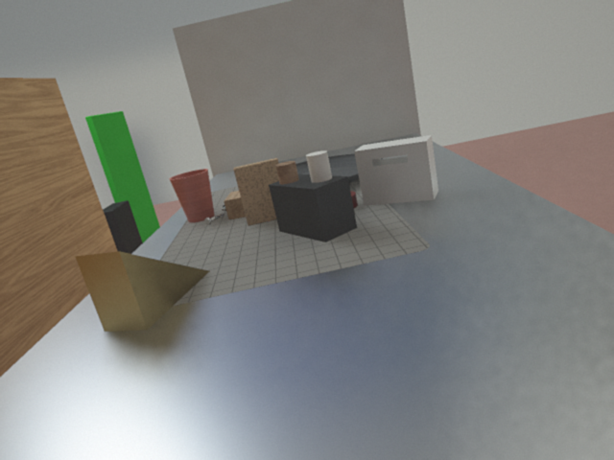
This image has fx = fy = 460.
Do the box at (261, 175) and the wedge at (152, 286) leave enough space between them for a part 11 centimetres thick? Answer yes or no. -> Yes
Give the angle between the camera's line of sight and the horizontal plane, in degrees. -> 17
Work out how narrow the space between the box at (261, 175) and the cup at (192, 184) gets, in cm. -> 11
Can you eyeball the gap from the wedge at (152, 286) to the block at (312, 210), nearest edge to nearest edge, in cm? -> 13
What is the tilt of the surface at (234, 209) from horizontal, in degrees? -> 90
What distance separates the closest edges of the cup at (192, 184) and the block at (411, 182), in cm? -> 27
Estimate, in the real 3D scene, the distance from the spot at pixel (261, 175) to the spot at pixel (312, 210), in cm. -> 15
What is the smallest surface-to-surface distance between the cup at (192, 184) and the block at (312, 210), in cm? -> 20
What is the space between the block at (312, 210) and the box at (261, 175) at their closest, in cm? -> 4
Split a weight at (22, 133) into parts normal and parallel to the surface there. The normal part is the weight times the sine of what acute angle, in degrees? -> 0
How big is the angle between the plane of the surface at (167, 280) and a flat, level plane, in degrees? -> 90
